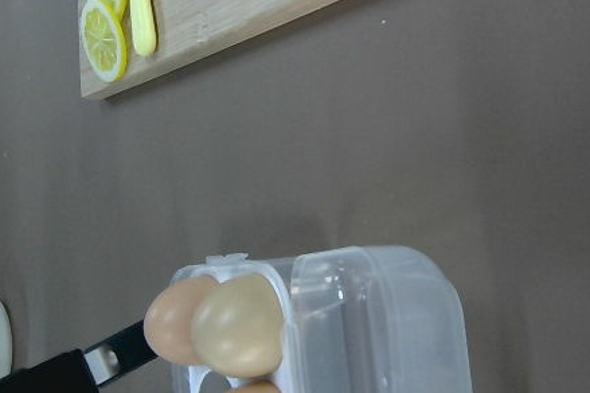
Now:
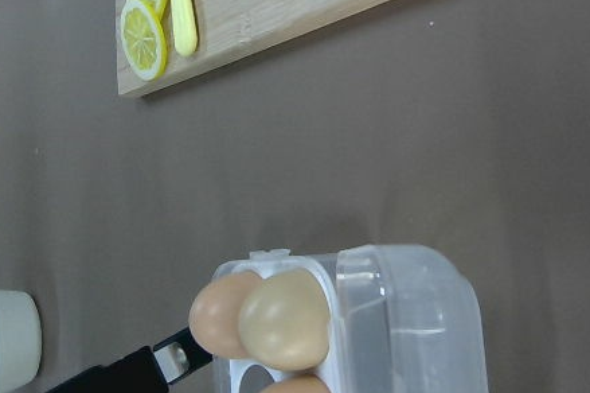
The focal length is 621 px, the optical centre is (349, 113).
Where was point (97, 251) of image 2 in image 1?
[64, 255]
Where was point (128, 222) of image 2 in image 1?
[93, 226]
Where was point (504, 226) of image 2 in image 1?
[455, 228]
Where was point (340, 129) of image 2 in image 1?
[297, 130]
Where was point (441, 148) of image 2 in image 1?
[393, 149]
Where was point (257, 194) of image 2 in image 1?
[217, 197]
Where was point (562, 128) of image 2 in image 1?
[509, 128]
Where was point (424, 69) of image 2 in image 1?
[376, 68]
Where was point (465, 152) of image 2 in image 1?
[417, 153]
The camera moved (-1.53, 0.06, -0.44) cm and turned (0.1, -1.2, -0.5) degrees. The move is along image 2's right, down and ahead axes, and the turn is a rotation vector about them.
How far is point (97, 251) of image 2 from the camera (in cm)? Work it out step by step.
In image 1: (64, 255)
Lens distortion: small
Without the rotation = (64, 255) rotated by (-0.1, 1.2, 0.5) degrees = (78, 252)
Shift in x = 78 - 97 = -19 px
Pixels from centre = 78 - 349 = -271 px
Depth = (focal length × move right - pixels from centre × move ahead) / shift = (621 × (-1.53) - (-271) × (-0.44)) / (-19) = (-950.13 - 119.24) / (-19) = -1069.37 / (-19) = 56.3 cm
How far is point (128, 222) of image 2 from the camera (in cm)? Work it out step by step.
In image 1: (93, 226)
Lens distortion: small
Without the rotation = (93, 226) rotated by (-0.1, 1.2, 0.5) degrees = (107, 224)
Shift in x = 107 - 128 = -21 px
Pixels from centre = 107 - 349 = -242 px
Depth = (focal length × move right - pixels from centre × move ahead) / shift = (621 × (-1.53) - (-242) × (-0.44)) / (-21) = (-950.13 - 106.48) / (-21) = -1056.61 / (-21) = 50.3 cm
